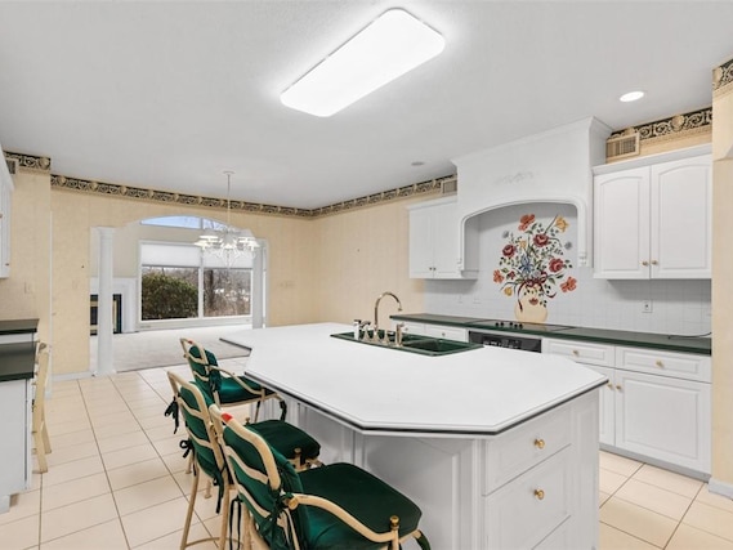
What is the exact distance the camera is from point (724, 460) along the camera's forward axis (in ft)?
7.84

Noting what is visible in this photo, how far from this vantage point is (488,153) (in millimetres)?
3937

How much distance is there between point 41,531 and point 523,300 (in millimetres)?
4023

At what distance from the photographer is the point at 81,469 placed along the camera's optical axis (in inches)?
110

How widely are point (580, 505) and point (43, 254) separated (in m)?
5.36

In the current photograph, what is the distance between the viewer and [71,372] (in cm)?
510

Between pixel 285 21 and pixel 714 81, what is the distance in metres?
2.58

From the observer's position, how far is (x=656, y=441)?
269cm

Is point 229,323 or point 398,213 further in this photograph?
point 229,323

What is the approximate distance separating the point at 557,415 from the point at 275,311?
6.00m

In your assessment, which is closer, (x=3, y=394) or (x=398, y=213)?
(x=3, y=394)

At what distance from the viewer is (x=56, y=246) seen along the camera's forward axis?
16.5 ft

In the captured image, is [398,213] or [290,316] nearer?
[398,213]

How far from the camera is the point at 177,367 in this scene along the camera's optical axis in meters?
5.92

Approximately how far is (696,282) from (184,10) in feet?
12.4

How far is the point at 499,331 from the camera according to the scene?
3.56m

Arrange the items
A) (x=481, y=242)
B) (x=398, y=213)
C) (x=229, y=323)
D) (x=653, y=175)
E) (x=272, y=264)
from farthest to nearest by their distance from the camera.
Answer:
(x=229, y=323) → (x=272, y=264) → (x=398, y=213) → (x=481, y=242) → (x=653, y=175)

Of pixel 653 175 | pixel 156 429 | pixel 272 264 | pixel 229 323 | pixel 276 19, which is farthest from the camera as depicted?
pixel 229 323

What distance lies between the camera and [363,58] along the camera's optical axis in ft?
7.49

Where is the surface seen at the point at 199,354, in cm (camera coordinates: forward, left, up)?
(249, 104, -50)

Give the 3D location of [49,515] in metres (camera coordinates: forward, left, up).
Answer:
(2.26, 1.79, -1.36)

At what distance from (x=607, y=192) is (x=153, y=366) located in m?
6.22

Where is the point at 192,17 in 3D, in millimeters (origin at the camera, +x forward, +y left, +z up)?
(2005, 873, 1294)
